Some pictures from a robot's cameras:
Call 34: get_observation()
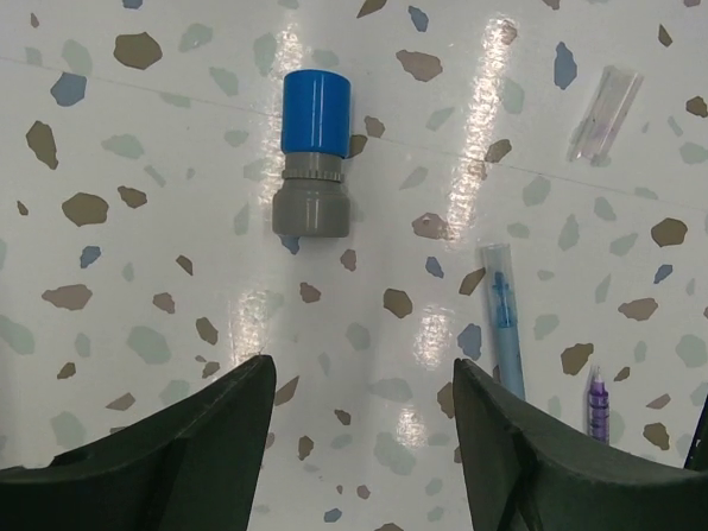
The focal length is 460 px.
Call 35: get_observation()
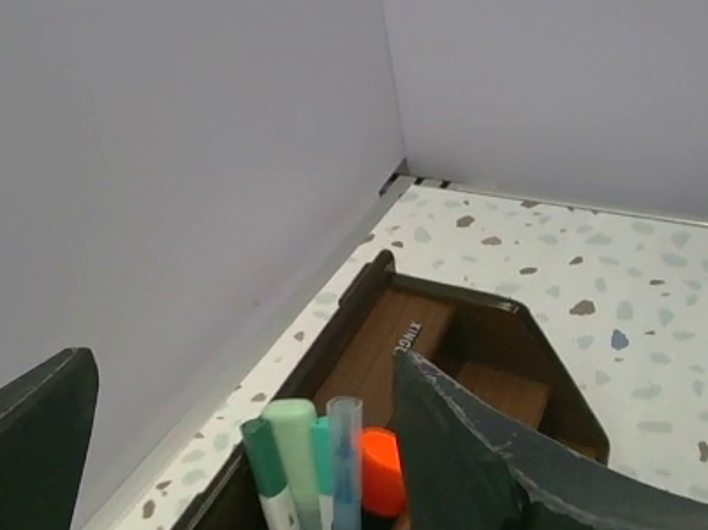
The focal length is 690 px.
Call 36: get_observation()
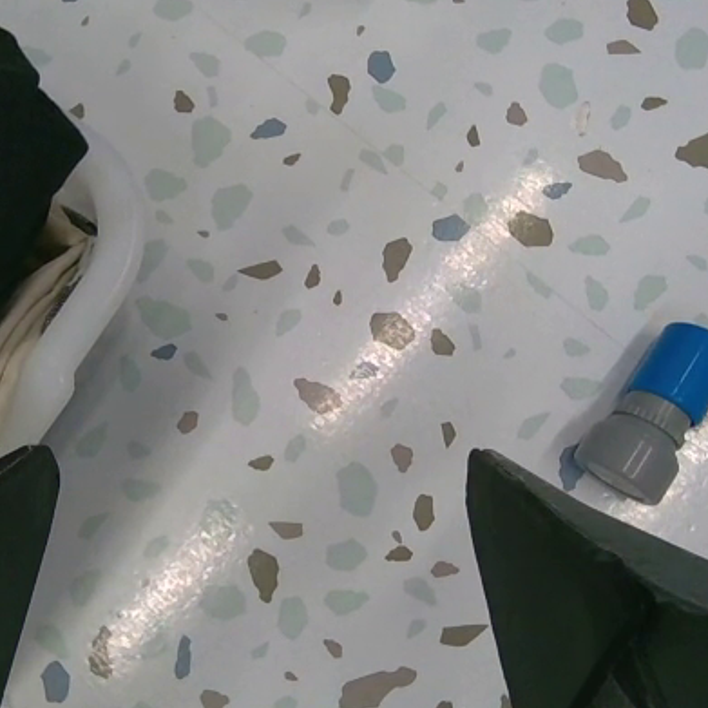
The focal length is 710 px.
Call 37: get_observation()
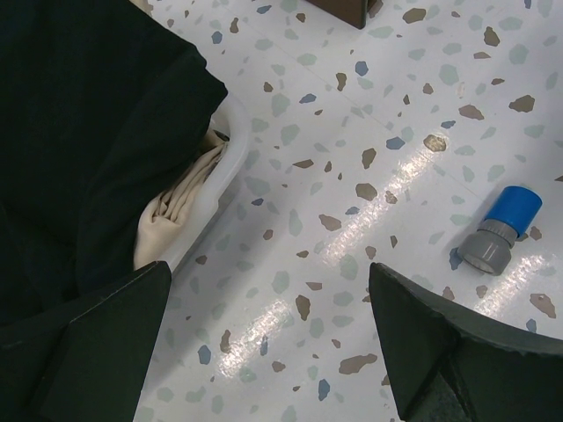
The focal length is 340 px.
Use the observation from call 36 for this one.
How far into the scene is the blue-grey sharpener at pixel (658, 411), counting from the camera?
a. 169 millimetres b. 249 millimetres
b. 249 millimetres

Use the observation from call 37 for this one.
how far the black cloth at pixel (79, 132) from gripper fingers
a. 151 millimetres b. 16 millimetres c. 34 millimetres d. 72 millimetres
a. 151 millimetres

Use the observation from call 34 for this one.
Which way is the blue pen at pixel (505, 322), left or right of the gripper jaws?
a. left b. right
b. right

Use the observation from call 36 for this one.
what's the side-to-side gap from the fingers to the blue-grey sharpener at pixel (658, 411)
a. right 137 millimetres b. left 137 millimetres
a. right 137 millimetres

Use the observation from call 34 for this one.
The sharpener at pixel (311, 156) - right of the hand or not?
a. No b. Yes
a. No

